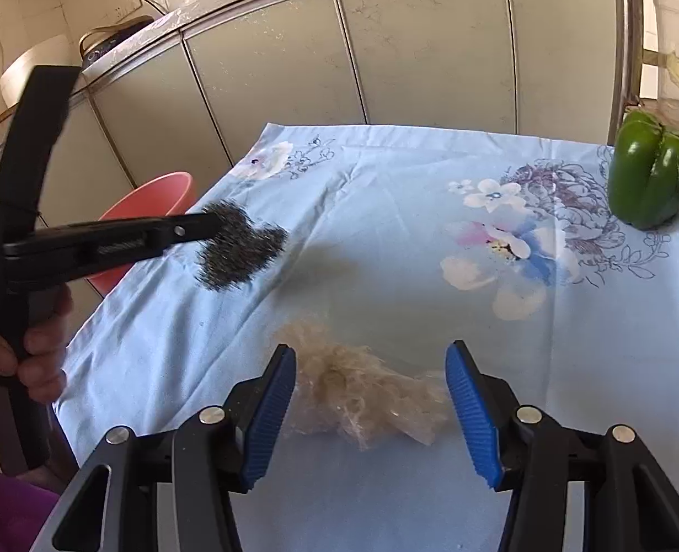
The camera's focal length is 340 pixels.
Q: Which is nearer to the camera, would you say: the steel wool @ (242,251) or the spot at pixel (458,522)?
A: The spot at pixel (458,522).
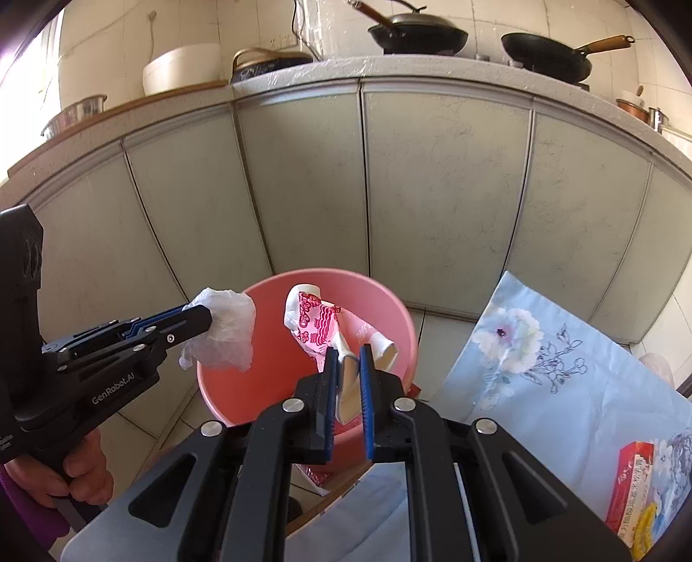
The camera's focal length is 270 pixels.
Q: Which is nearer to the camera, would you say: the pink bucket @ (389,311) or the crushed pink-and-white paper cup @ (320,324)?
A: The crushed pink-and-white paper cup.
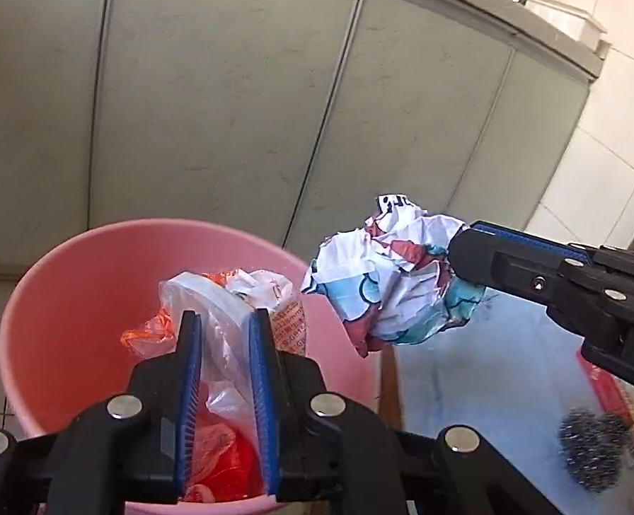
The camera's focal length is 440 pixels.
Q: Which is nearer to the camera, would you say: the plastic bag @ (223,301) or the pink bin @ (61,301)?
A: The plastic bag.
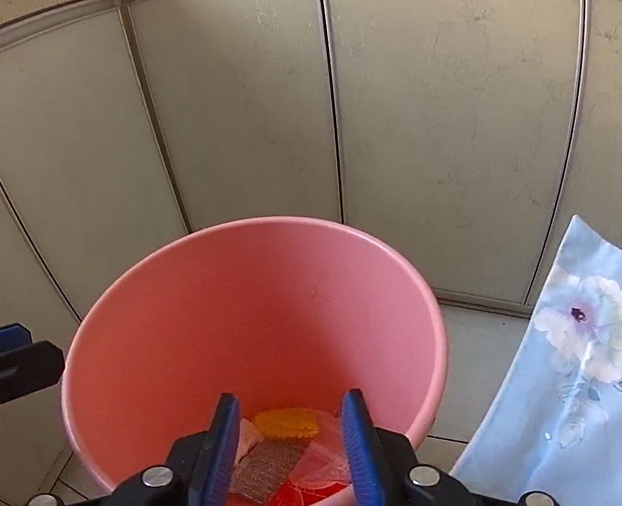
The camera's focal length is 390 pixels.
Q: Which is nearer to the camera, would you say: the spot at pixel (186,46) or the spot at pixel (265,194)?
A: The spot at pixel (186,46).
